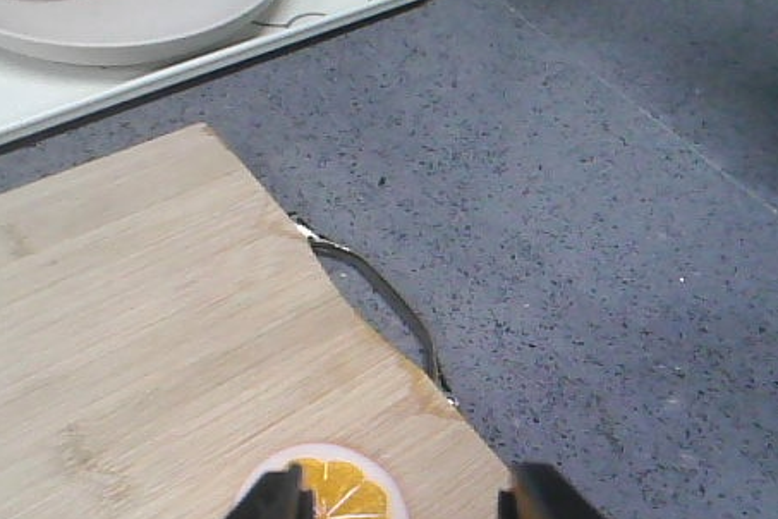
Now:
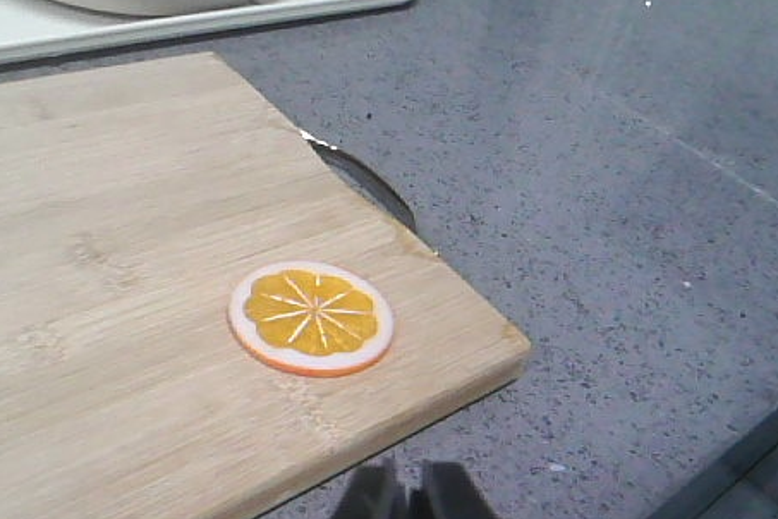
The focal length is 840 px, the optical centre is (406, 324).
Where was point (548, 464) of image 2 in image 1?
out of view
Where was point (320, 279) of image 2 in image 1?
[328, 469]
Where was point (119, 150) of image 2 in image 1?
[105, 293]
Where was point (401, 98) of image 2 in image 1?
[417, 149]
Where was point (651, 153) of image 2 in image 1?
[699, 201]
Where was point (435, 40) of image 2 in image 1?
[456, 51]
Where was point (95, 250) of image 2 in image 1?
[84, 449]
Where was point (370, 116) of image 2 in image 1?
[383, 181]
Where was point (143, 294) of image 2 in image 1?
[138, 509]
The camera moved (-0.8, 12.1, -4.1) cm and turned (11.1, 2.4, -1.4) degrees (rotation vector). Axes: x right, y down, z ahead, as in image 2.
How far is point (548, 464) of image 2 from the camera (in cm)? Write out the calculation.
Same point in image 1: out of view, so can't triangulate
Depth by eye ≈ 29.6 cm
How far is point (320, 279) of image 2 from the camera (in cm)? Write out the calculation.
Same point in image 1: (328, 469)
Lens distortion: small
With the camera's turn undone = (328, 469) rotated by (-11.1, -2.4, 1.4) degrees = (281, 643)
Shift in y = 643 - 279 = 364 px
Pixels from centre = 643 - 324 = 319 px
Depth = (focal length × move down - pixels from centre × move ahead) / shift = (840 × 12.1 - 319 × (-4.1)) / 364 = (10164 - (-1307.9)) / 364 = 11471.9 / 364 = 31.5 cm
